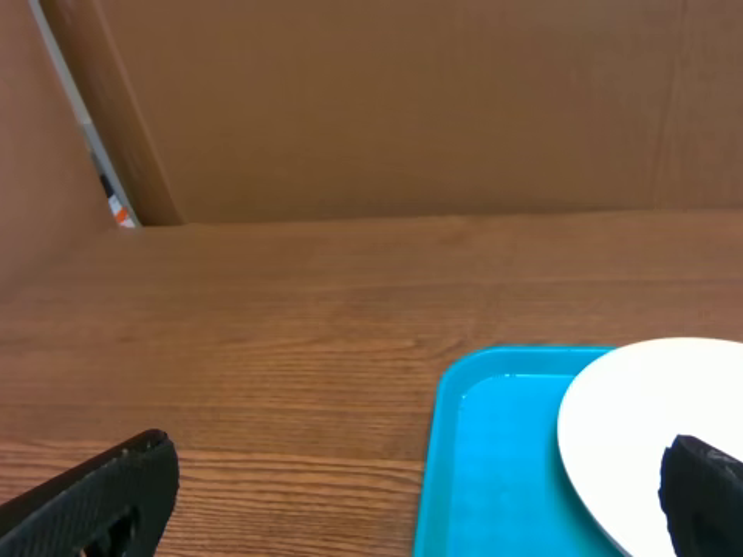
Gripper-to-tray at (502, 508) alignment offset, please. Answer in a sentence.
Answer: The lateral and vertical move bringing the gripper in line with the tray at (502, 508) is 1.7 in right and 6.1 in down.
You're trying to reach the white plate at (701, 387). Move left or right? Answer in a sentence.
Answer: To reach the white plate at (701, 387), the hand has to go right.
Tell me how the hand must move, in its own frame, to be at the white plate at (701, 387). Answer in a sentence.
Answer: Measured from the fingertips in the gripper's own frame, the white plate at (701, 387) lies 6.9 in right, 5.0 in down and 7.1 in forward.
